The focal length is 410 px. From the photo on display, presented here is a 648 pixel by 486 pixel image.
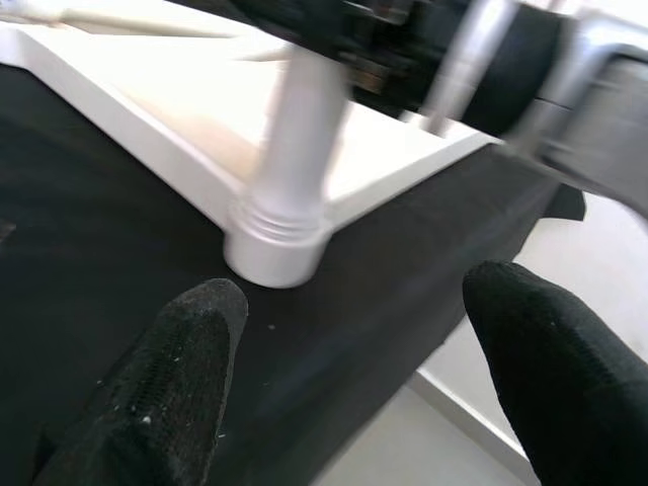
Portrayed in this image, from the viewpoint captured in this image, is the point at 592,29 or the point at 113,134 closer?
the point at 592,29

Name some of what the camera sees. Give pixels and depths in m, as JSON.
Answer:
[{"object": "socket", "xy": [274, 248], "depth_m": 0.229}]

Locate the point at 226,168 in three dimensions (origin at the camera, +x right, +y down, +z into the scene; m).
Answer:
(-0.064, -0.048, 0.268)

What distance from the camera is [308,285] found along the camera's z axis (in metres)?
0.261

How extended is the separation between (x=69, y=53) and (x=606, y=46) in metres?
0.366

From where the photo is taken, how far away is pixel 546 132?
0.136 metres

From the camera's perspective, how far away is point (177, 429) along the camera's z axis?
61mm

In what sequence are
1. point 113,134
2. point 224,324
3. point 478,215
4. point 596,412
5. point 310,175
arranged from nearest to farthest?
point 596,412
point 224,324
point 310,175
point 113,134
point 478,215

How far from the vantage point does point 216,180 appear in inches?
10.45

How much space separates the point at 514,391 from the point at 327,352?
6.65 inches

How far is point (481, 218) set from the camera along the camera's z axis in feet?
1.398

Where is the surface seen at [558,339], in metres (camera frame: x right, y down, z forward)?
(0.038, 0.016, 0.067)

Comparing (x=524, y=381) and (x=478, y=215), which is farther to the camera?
(x=478, y=215)

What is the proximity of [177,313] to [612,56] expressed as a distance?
140 millimetres

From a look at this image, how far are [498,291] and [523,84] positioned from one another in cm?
8.3

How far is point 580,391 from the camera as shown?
64mm

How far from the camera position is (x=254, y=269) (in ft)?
0.784

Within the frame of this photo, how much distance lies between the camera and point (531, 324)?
0.073 m
